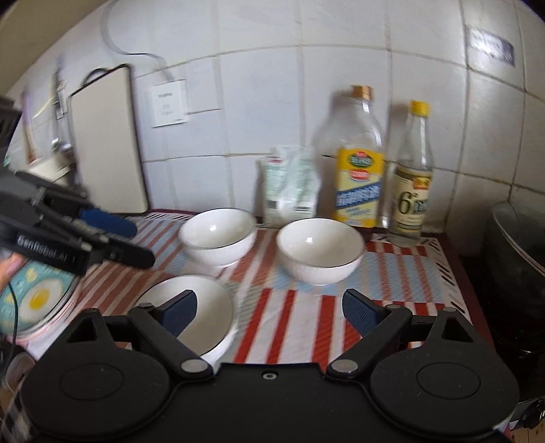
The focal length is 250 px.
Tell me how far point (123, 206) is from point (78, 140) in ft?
0.820

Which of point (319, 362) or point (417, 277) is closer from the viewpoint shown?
point (319, 362)

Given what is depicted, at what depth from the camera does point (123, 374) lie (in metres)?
0.048

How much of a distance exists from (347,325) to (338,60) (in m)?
0.404

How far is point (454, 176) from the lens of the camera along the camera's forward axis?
1.239 feet

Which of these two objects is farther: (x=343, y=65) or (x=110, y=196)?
(x=110, y=196)

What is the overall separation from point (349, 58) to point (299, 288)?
0.378 metres

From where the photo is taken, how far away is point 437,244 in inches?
16.01

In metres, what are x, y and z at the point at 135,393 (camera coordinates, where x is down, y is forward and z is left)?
(0.035, 0.043, 0.030)

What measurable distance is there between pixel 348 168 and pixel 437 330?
0.340 m

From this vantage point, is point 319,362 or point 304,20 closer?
point 319,362

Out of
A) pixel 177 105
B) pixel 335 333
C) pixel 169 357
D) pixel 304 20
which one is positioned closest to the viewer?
pixel 169 357

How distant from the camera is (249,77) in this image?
15.36 inches

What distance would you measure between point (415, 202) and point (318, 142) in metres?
0.197

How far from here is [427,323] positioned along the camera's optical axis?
0.258ft

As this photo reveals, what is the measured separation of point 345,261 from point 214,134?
1.125 feet

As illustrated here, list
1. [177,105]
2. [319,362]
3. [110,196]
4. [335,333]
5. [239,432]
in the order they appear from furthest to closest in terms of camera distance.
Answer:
[110,196] > [177,105] > [335,333] > [319,362] > [239,432]

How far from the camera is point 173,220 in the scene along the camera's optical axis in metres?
0.535

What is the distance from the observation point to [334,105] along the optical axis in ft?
1.257

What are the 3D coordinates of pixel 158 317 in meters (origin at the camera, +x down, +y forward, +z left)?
(0.032, 0.090, 0.044)

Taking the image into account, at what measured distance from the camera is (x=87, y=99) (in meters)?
0.455

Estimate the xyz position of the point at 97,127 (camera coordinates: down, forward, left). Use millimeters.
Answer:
(-270, 485, 427)

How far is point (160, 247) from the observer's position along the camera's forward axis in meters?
0.451
